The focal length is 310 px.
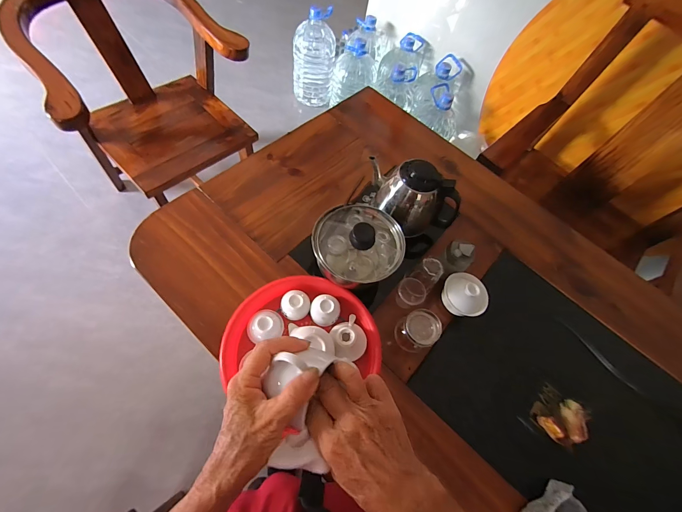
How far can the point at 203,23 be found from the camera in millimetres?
1014

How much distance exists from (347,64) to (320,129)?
0.941 metres

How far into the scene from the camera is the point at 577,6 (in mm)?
1109

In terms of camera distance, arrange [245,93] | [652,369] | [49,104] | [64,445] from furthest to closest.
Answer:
[245,93] > [64,445] > [49,104] > [652,369]

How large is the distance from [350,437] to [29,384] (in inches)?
54.11

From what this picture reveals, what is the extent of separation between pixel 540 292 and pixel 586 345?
136 millimetres

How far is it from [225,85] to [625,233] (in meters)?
2.162

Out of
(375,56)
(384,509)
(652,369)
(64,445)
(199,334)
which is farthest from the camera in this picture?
(375,56)

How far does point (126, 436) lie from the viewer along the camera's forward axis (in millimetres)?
1006

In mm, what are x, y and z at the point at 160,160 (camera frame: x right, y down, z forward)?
(-652, -345, 1110)

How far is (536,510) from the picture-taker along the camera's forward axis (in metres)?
0.454

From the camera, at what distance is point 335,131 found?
0.804m

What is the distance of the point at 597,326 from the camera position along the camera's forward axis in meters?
0.664

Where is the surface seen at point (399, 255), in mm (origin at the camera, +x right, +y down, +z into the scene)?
(103, 0, 541)

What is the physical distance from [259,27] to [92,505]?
2.558m

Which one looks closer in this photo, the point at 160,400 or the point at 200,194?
the point at 200,194

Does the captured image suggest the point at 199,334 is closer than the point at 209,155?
Yes

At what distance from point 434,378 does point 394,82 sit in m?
1.333

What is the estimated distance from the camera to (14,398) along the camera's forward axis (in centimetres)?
104.5

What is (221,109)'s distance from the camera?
1.222 m

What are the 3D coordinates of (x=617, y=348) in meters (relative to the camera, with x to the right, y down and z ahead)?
(0.583, 0.195, 0.647)

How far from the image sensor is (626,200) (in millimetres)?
1273

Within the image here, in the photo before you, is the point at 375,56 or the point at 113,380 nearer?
the point at 113,380
